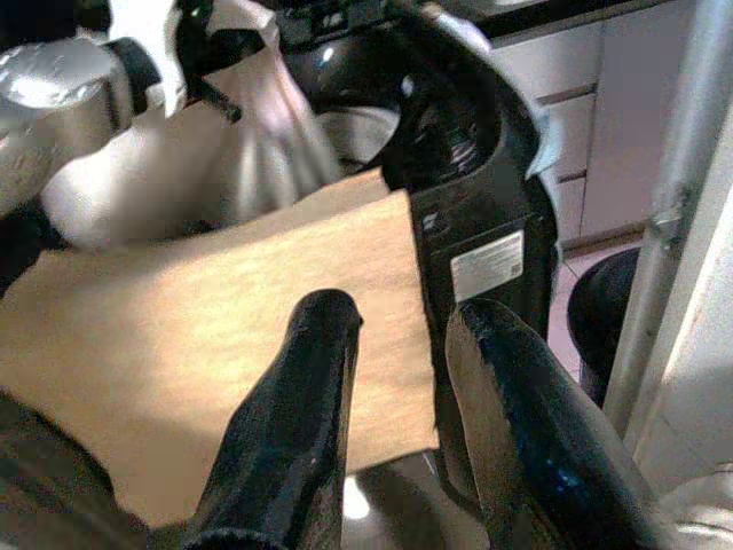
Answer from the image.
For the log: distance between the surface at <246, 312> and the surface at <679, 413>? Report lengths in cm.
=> Just about 39.6 cm.
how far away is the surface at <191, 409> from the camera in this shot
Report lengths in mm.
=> The depth is 416 mm.
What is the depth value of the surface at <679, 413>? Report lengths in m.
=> It's about 0.416 m away.
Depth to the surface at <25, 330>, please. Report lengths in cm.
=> It's roughly 35.3 cm from the lens.
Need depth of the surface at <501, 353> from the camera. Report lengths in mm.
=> It's roughly 76 mm from the lens.
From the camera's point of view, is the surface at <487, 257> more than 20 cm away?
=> yes
